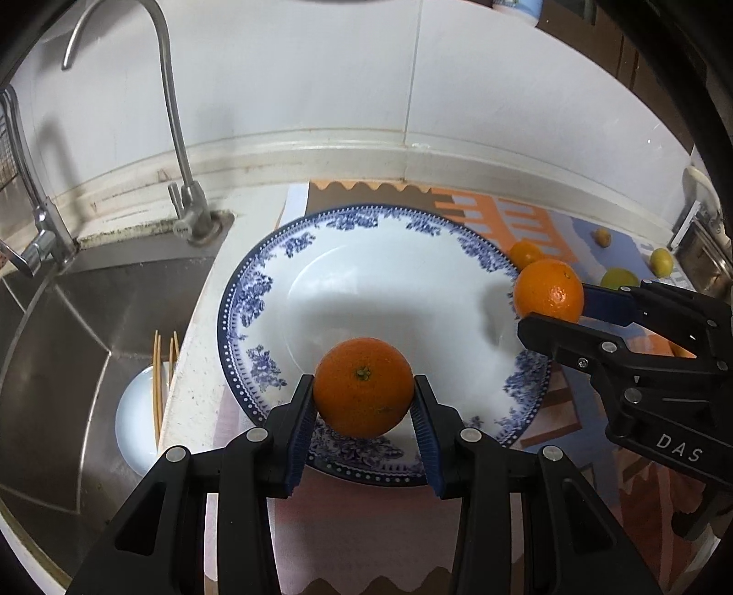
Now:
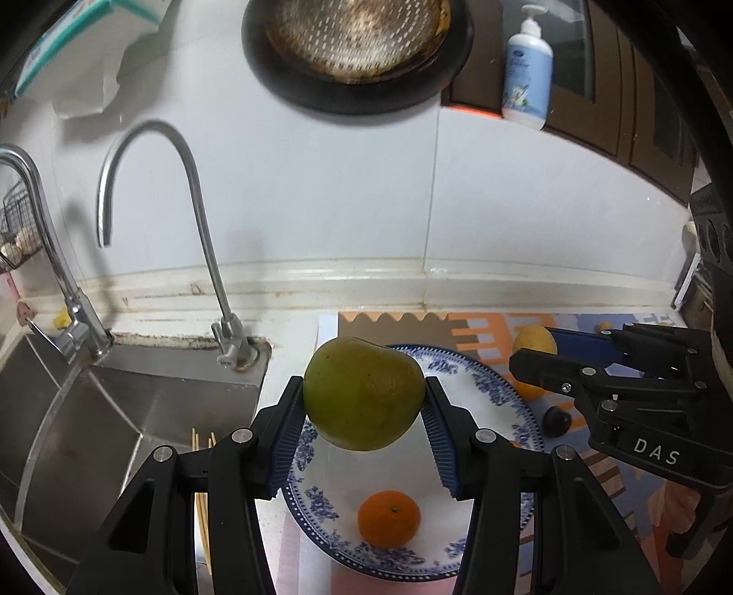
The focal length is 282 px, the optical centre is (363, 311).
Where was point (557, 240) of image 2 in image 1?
[551, 135]
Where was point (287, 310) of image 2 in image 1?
[256, 186]
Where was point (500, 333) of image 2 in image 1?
[490, 213]
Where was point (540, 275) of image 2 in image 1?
[532, 168]
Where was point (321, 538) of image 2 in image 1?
[260, 412]
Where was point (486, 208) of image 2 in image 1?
[473, 87]
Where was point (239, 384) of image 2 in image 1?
[197, 258]
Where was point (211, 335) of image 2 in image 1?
[174, 217]
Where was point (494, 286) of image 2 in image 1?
[482, 169]
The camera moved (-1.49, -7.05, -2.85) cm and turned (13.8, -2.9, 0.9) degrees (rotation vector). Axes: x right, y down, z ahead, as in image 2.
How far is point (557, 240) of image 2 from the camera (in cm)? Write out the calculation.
Match in image 1: (551, 135)
Lens distortion: too large to triangulate
Depth by eye ≈ 32.2 cm
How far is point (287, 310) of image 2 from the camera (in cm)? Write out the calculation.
Match in image 1: (256, 186)
Lens distortion: too large to triangulate
Depth by eye ≈ 35.5 cm
